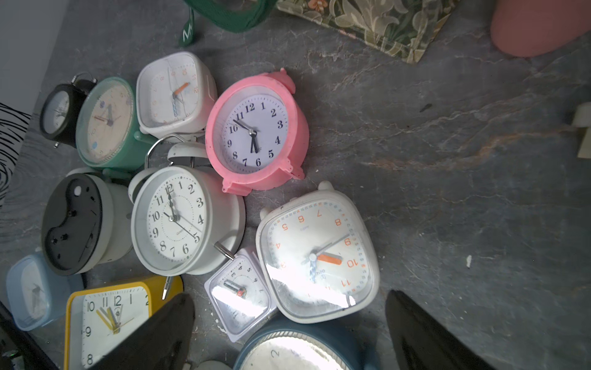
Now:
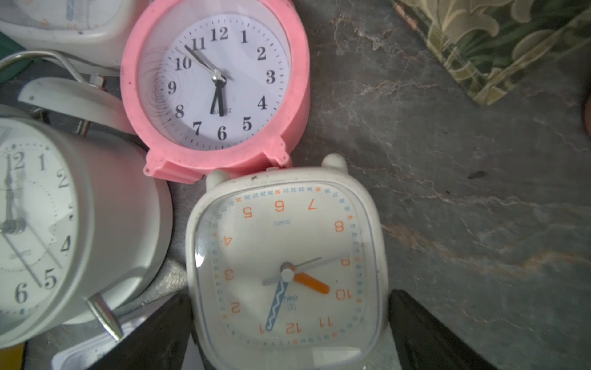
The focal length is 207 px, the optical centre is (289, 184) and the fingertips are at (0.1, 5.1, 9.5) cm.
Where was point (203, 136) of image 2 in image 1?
[248, 166]
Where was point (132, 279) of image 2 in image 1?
[232, 237]
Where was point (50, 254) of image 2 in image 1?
[194, 226]
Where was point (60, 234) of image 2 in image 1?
[196, 215]
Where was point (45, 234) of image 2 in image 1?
[189, 217]
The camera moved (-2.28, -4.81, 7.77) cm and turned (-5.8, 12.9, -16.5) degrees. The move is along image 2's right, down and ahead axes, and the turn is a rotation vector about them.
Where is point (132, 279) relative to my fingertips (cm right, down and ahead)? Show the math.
Match in image 1: (232, 237)
Lens distortion: small
With the camera's turn undone = (232, 237) rotated by (5.8, -12.9, 16.5) degrees = (168, 193)
Parallax in y = 193 - 279 = -86 px
Pixels from centre = 193 - 184 = 9 px
Depth = (focal length * move down - pixels from centre * move ahead) / parallax = (207 * (-4.81) - 9 * 7.77) / (-86) = (-995.67 - 69.93) / (-86) = -1065.6 / (-86) = 12.4 cm
Right of the camera ≈ -9.4 cm
Down from the camera ≈ 5.3 cm
From the fingertips = (right, down, depth) - fingertips = (-9.4, 5.3, 12.4) - (0.1, 5.1, 9.5) = (-9.5, 0.2, 2.9) cm
Between the fingers? no
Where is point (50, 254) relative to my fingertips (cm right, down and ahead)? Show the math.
Match in image 1: (194, 226)
Lens distortion: small
With the camera's turn undone = (194, 226) rotated by (5.8, -12.9, 16.5) degrees = (125, 170)
Parallax in y = 170 - 254 = -84 px
Pixels from centre = 170 - 184 = -14 px
Depth = (focal length * move down - pixels from centre * move ahead) / parallax = (207 * (-4.81) - (-14) * 7.77) / (-84) = (-995.67 - (-108.78)) / (-84) = -886.89 / (-84) = 10.6 cm
Right of the camera ≈ -12.3 cm
Down from the camera ≈ 3.4 cm
From the fingertips = (right, down, depth) - fingertips = (-12.3, 3.4, 10.6) - (0.1, 5.1, 9.5) = (-12.4, -1.7, 1.1) cm
Between the fingers? no
